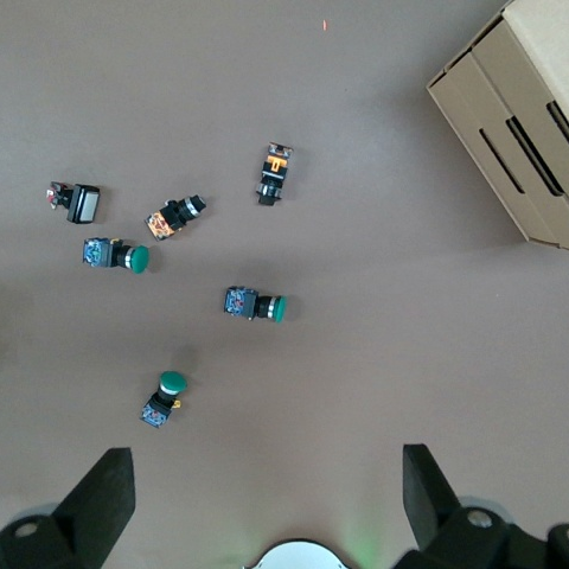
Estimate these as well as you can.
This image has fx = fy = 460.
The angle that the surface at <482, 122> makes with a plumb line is 1 degree.
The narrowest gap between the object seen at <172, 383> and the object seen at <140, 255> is 146 millimeters.
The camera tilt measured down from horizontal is 77 degrees.
